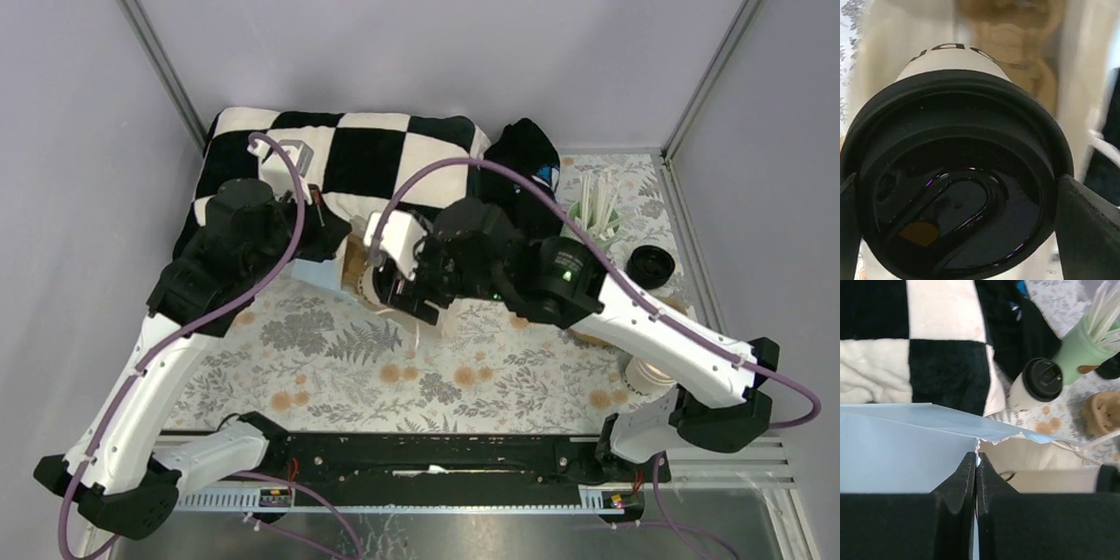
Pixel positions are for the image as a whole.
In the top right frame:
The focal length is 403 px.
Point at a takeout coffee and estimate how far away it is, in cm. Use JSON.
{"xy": [958, 174], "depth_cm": 13.5}
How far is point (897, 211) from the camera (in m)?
0.14
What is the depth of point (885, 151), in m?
0.13
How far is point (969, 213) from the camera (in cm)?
14.4
